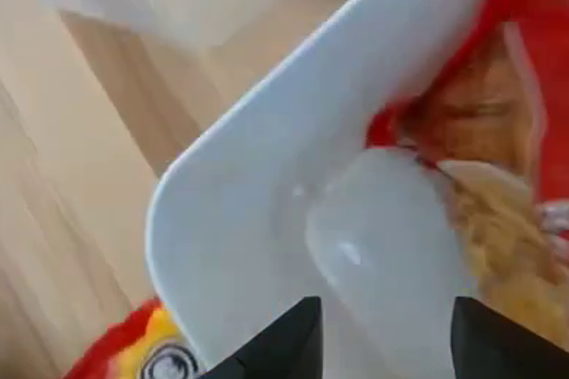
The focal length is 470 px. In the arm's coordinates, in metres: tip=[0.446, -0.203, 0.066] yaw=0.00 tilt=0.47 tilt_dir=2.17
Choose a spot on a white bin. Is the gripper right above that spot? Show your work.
White bin: pixel (233, 269)
Spot straight below the gripper: (420, 294)
Offset right in the image ≈ -0.048 m
Offset up in the image ≈ 0.010 m
Image right, in the arm's axes = (cos(yaw), sin(yaw)) = (cos(0.00), sin(0.00)) = (1.000, 0.000)
Image up, in the arm's axes = (-sin(yaw), cos(yaw)) = (0.000, 1.000)
Move = offset right * image right + offset up * image up = -0.048 * (1.000, 0.000) + 0.010 * (0.000, 1.000) = (-0.048, 0.010) m
Target = tip + move = (0.446, -0.203) + (-0.048, 0.010) = (0.398, -0.193) m
Distance to move = sqrt((-0.048)^2 + 0.010^2) = 0.049 m
Lined up (within 0.02 m)? 0.049 >= 0.02, so no
